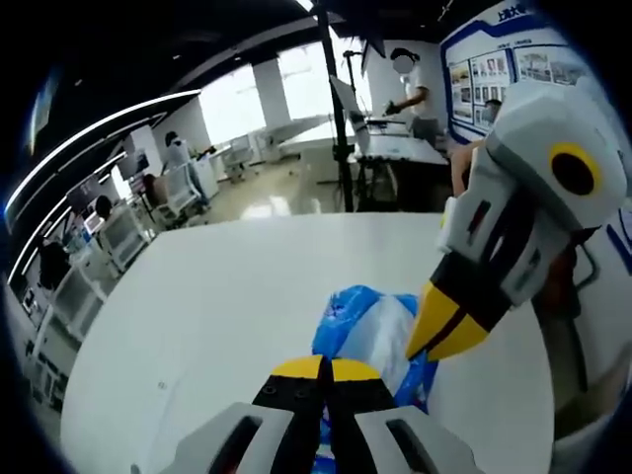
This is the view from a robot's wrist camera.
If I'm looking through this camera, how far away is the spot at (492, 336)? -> roughly 210 mm
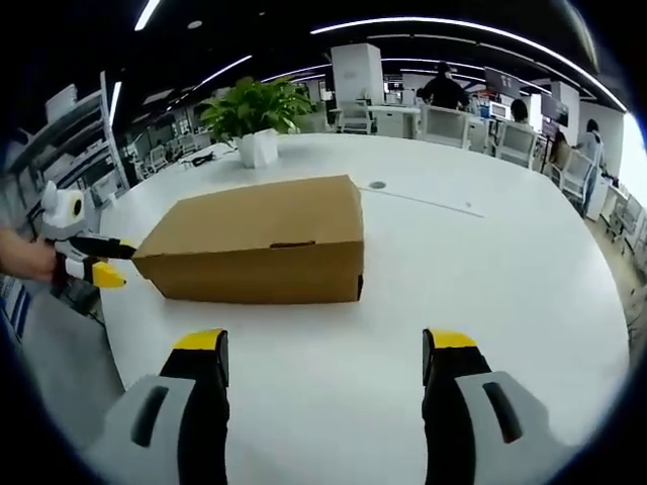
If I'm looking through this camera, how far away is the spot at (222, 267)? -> roughly 199 mm
